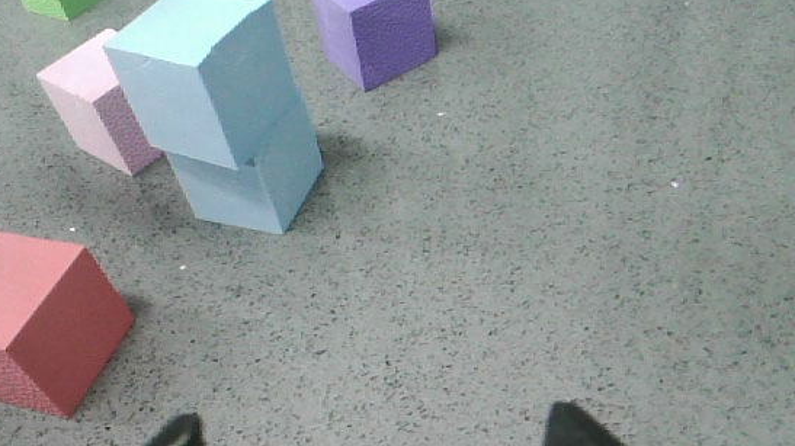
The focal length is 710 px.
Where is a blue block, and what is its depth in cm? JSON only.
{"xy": [199, 64], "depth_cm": 31.5}
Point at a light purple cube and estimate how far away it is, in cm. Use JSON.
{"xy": [371, 3], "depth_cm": 45.1}
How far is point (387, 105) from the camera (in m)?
0.478
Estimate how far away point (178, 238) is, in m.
0.423
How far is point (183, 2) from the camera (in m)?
0.354
